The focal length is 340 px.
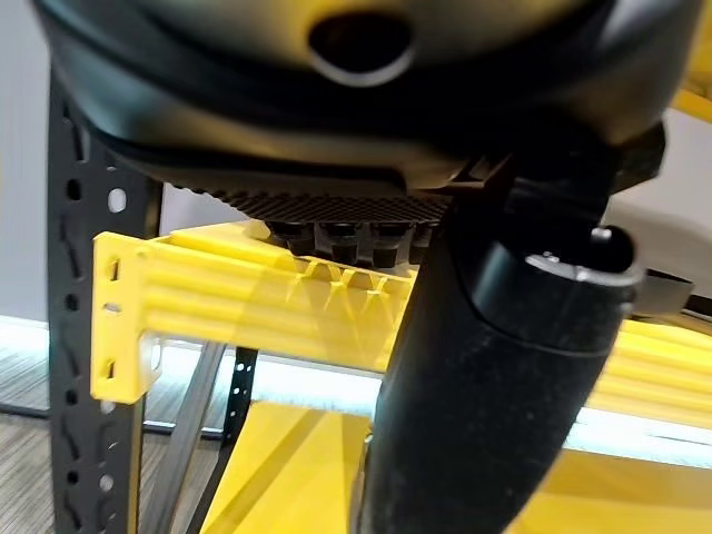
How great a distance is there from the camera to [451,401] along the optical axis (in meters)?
0.072

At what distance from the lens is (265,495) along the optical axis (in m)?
0.527

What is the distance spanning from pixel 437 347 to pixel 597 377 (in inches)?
1.28

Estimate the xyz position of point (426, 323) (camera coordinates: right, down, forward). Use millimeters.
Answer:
(12, 10, 75)

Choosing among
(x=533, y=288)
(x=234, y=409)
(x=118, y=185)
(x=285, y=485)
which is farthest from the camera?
(x=234, y=409)

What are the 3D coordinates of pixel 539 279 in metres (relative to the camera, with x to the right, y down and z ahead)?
(0.030, 0.000, 0.060)

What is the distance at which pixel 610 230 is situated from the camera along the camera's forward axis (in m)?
0.063

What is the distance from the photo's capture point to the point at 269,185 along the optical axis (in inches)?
2.49

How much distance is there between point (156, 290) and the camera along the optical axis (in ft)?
0.635

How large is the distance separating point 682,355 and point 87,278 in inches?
15.02

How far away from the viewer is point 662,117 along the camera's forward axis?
0.204 feet

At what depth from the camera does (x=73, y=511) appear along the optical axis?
0.239 meters

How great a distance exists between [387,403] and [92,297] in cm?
20.0

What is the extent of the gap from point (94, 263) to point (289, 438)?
1.859 feet

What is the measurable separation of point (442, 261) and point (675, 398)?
0.885 ft

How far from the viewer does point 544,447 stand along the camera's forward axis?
0.069m

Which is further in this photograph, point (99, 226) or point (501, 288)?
point (99, 226)

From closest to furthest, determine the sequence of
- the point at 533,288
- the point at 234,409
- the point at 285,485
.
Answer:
the point at 533,288 < the point at 285,485 < the point at 234,409

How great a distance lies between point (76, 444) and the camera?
22.5 centimetres

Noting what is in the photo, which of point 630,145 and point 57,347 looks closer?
point 630,145

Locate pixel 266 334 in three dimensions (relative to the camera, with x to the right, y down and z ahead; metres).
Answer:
(-0.063, 0.032, 0.202)

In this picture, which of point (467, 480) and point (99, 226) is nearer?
point (467, 480)

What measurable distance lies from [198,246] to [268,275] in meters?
0.051
